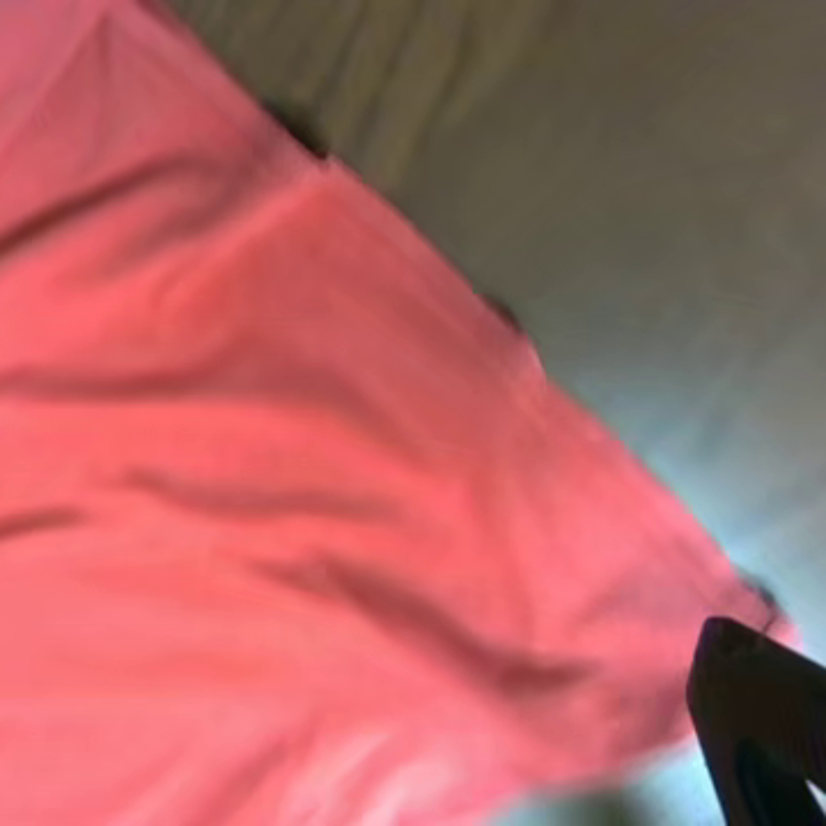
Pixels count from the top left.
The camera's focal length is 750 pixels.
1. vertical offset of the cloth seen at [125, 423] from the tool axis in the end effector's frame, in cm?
Go 7.7 centimeters down.
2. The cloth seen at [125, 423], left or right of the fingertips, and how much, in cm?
I'd say 9.1 centimeters left.
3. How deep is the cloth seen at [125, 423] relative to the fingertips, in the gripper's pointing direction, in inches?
I'd say 9.4 inches.
